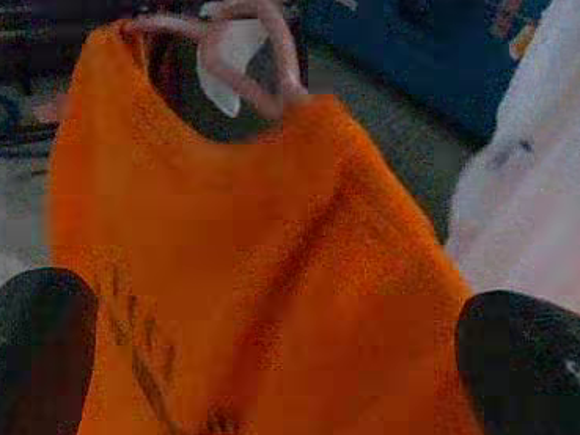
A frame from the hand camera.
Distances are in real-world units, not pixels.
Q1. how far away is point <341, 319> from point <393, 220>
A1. 23 mm

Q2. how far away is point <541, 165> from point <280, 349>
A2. 435 mm

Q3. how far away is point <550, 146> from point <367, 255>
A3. 446 mm

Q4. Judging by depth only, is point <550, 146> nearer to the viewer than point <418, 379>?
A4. no

